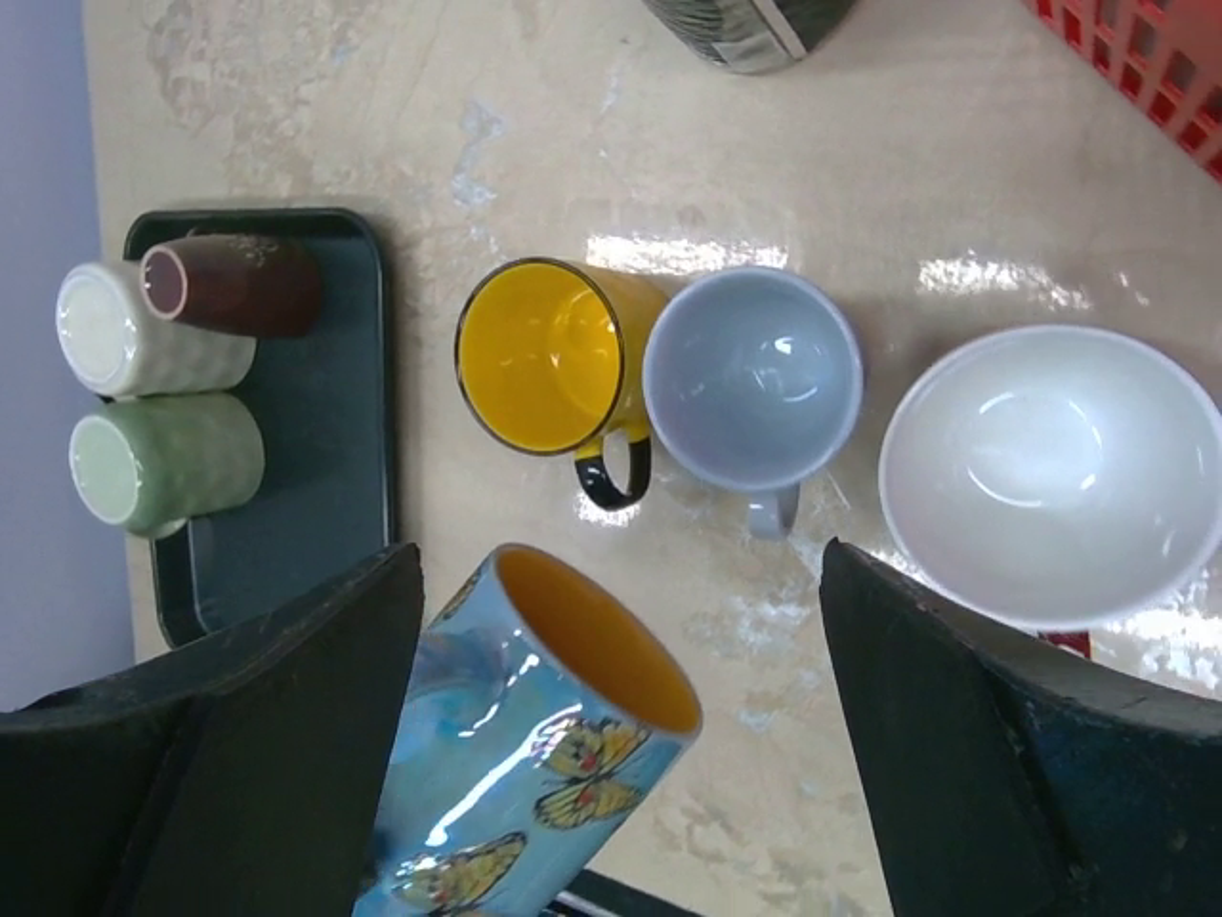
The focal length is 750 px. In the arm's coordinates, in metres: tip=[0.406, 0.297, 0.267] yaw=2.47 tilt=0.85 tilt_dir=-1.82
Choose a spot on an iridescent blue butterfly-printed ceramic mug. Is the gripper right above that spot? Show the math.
Iridescent blue butterfly-printed ceramic mug: pixel (548, 711)
Spot straight below the gripper: (795, 472)
Error right in the image ≈ -0.032 m
Error up in the image ≈ -0.047 m
Image right, in the arm's axes = (cos(yaw), sin(yaw)) = (cos(2.47), sin(2.47)) = (-0.783, 0.622)
Image up, in the arm's axes = (-sin(yaw), cos(yaw)) = (-0.622, -0.783)
Move = error right · image right + error up · image up = -0.032 · (-0.783, 0.622) + (-0.047) · (-0.622, -0.783) = (0.054, 0.017) m
Target = tip + move = (0.406, 0.297) + (0.054, 0.017) = (0.460, 0.314) m
Distance to move = √(0.054² + 0.017²) = 0.057 m
Lined up (within 0.02 m)? 0.057 ≥ 0.02, so no
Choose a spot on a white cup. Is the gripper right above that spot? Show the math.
White cup: pixel (125, 354)
Spot straight below the gripper: (795, 472)
Error right in the image ≈ -0.410 m
Error up in the image ≈ 0.053 m
Image right, in the arm's axes = (cos(yaw), sin(yaw)) = (cos(2.47), sin(2.47)) = (-0.783, 0.622)
Image up, in the arm's axes = (-sin(yaw), cos(yaw)) = (-0.622, -0.783)
Move = error right · image right + error up · image up = -0.410 · (-0.783, 0.622) + 0.053 · (-0.622, -0.783) = (0.288, -0.297) m
Target = tip + move = (0.406, 0.297) + (0.288, -0.297) = (0.694, 0.000) m
Distance to move = √(0.288² + (-0.297)²) = 0.414 m
Lined up (within 0.02 m)? 0.414 ≥ 0.02, so no
